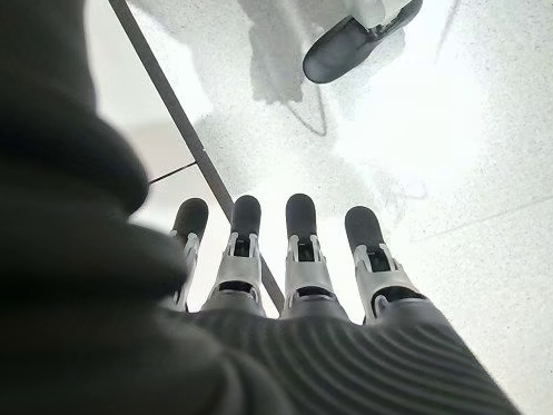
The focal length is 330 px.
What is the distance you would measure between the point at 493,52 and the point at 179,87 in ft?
1.638

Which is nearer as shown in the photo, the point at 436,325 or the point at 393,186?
the point at 436,325

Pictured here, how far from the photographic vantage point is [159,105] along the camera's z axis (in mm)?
503

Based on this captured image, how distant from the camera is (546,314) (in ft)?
1.988

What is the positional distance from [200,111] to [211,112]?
0.021 meters

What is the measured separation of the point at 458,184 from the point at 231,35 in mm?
454

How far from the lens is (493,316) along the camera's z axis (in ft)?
2.046

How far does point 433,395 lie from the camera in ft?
0.194

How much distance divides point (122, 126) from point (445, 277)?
0.588 m

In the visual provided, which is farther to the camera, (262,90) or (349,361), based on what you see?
(262,90)

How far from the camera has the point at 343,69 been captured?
531 millimetres

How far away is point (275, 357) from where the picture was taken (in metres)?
0.064

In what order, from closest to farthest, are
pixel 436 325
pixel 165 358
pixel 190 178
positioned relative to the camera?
pixel 165 358
pixel 436 325
pixel 190 178

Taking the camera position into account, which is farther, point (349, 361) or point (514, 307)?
point (514, 307)

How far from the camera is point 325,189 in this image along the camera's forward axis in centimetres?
61.3

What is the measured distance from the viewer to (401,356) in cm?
6.6

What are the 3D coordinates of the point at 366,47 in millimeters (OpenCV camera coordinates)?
(132, -239, 510)

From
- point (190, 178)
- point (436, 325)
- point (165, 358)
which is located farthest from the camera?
point (190, 178)

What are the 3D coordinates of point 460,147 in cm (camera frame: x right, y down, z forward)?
(29.1, -9.6, 56.0)

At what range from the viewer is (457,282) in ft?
2.036

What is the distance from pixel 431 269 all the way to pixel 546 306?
7.60 inches

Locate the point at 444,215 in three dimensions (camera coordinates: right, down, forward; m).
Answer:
(0.285, 0.013, 0.594)

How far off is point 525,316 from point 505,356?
0.284 feet
